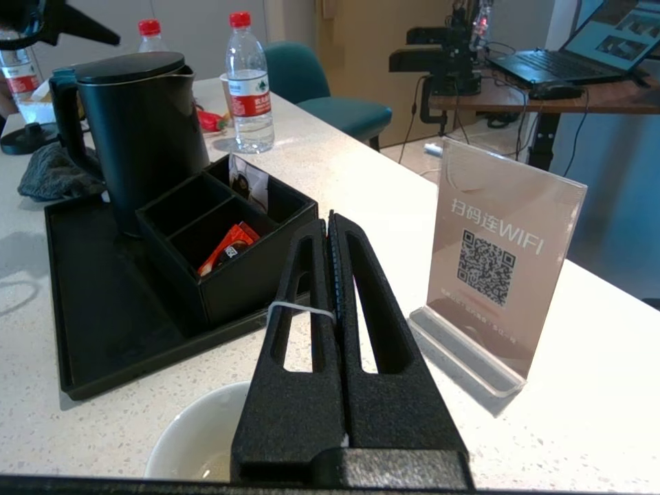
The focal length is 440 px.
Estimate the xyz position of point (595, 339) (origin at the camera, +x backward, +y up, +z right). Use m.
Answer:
(-0.365, -0.072, 0.208)

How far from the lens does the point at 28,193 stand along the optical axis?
1.989 ft

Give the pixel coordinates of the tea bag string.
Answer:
(293,306)

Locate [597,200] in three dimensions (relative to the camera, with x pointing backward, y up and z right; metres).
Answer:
(-1.501, 0.152, 0.860)

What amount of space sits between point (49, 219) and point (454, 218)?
52.4 cm

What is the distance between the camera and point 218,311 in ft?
1.206

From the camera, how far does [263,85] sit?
0.700m

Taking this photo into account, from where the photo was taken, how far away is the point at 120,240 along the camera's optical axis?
52.8 centimetres

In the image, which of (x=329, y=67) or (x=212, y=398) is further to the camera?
(x=329, y=67)

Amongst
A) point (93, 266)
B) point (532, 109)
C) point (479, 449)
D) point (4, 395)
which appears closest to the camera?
point (479, 449)

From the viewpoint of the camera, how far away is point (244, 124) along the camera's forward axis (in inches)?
28.14

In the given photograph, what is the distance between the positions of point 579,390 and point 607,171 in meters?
1.358

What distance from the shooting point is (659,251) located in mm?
1382

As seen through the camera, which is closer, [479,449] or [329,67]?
[479,449]

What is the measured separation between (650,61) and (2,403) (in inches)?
55.29

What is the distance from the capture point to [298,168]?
2.234 ft

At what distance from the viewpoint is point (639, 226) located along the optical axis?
1.409m

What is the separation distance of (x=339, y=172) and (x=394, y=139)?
7.532ft
